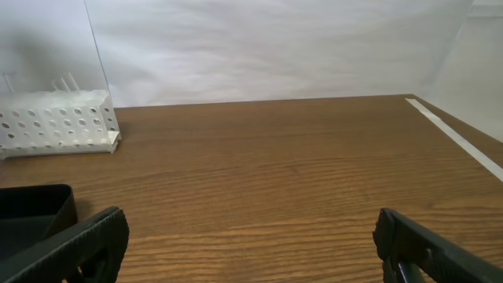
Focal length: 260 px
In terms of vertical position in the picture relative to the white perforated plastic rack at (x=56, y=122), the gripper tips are further down.
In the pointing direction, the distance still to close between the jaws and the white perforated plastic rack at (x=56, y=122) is 11.7in.
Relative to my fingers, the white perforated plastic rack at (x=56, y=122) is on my left.
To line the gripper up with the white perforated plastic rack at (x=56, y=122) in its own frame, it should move 12.4in to the left and 3.5in down.
